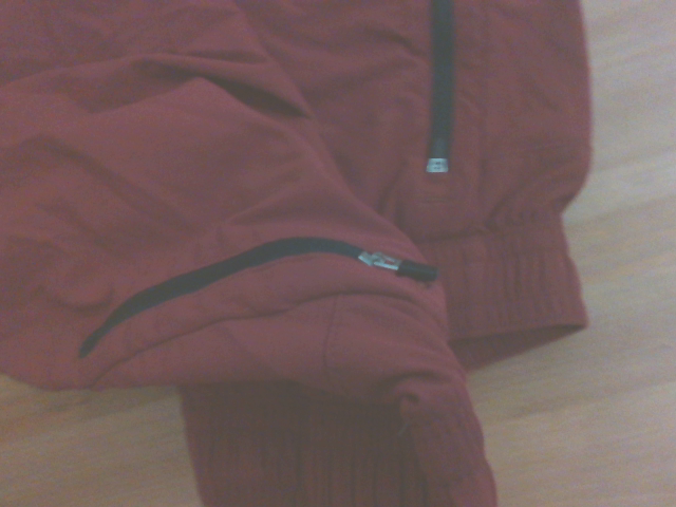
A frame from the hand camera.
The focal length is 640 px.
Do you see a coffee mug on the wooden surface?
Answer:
No.
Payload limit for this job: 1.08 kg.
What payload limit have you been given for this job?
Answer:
The payload limit is 1.08 kg.
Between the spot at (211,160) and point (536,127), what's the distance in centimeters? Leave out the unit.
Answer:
13.9
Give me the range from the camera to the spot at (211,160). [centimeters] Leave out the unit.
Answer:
26.2
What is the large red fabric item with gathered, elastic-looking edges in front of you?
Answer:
It is a red garment, most likely a jacket.
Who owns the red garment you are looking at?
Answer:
Can't tell from the photo.
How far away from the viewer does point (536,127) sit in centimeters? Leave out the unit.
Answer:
27.8
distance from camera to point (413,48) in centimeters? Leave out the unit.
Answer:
29.2
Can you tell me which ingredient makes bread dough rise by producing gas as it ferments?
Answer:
Yeast.
